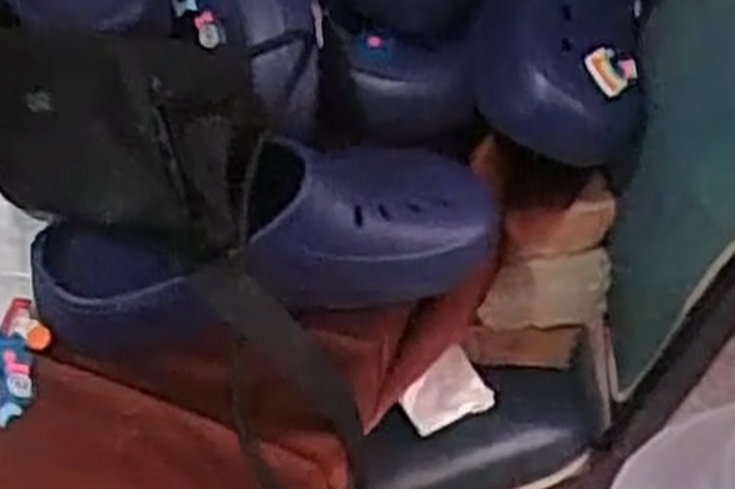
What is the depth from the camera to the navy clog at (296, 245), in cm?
60.5
